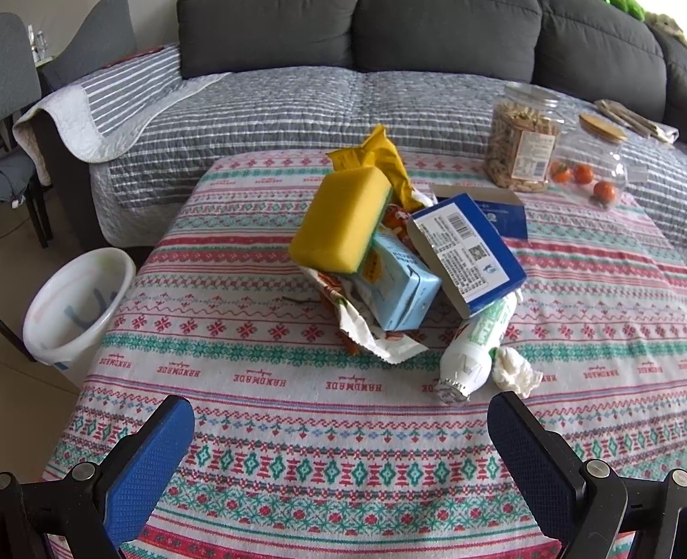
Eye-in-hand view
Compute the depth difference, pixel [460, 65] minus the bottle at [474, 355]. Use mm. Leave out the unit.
604
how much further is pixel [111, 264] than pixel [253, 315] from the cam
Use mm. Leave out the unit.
109
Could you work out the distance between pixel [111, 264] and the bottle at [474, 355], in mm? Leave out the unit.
467
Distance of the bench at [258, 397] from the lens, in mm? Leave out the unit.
234
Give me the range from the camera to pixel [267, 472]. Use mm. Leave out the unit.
192
